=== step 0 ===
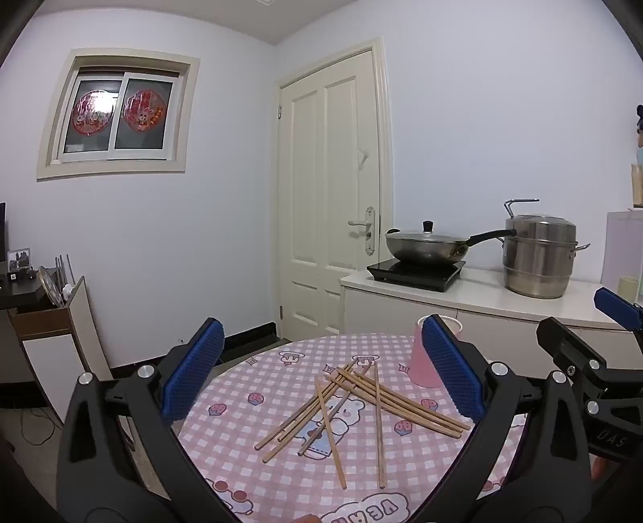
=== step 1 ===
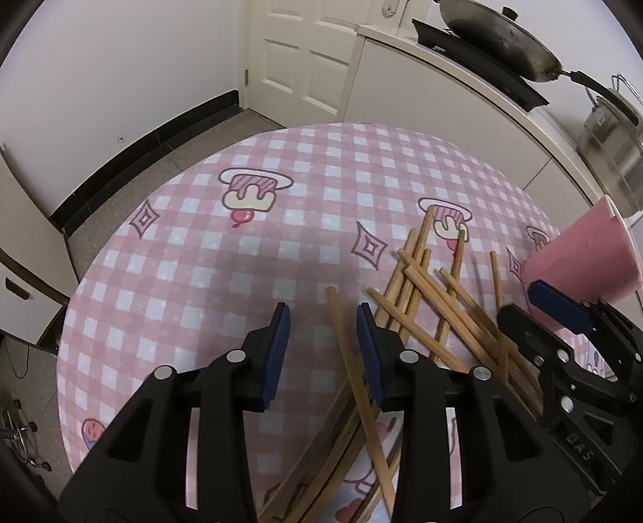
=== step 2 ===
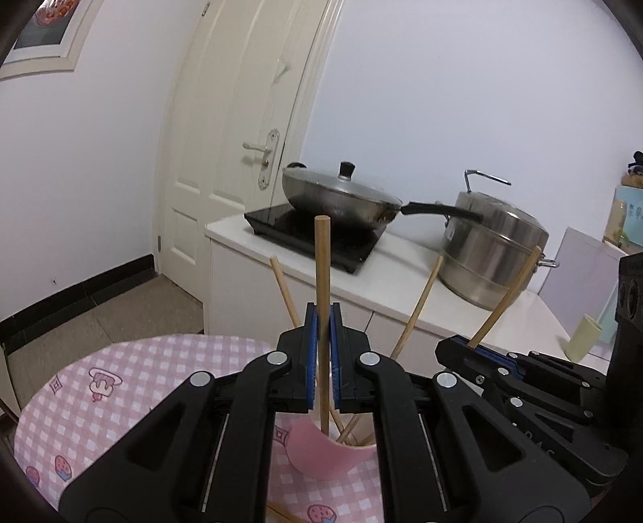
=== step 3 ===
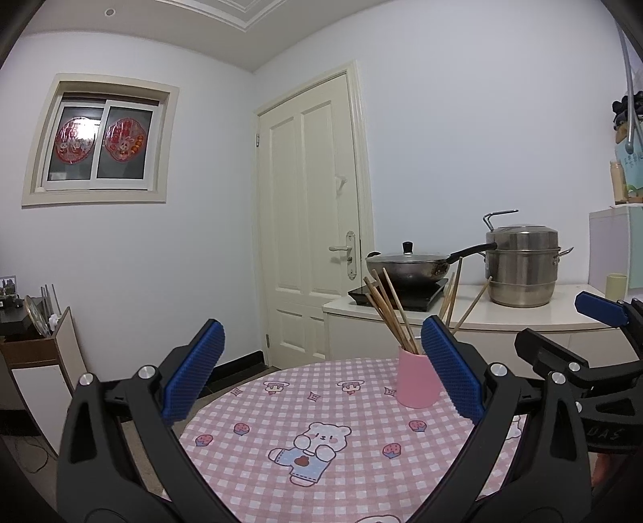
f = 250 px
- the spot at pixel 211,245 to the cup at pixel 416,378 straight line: 1.55 meters
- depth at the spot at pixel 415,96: 1.01 meters
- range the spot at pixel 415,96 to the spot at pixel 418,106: 0.06 meters
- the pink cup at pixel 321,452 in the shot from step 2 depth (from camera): 0.15 meters
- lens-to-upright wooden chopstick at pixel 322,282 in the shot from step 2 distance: 0.11 meters
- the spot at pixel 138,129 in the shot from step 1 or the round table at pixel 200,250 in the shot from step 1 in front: The round table at pixel 200,250 in the shot from step 1
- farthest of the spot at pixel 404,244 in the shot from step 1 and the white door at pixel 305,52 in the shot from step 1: The white door at pixel 305,52 in the shot from step 1
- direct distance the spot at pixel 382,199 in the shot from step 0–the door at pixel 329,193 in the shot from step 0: 0.36 meters
